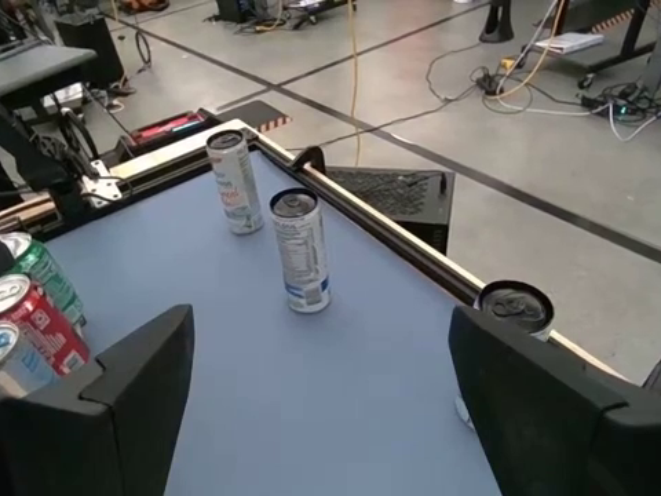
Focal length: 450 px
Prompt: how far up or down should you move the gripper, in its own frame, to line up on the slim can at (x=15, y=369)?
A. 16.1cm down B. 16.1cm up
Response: A.

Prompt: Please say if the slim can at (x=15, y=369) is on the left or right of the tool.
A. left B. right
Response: A.

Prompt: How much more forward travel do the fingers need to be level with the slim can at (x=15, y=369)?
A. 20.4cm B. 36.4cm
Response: A.

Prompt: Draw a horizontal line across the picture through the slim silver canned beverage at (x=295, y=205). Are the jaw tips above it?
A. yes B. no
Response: B.

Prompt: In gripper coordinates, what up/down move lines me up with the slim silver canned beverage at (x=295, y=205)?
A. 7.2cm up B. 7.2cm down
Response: B.

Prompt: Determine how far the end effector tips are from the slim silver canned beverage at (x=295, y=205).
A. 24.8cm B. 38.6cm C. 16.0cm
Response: B.

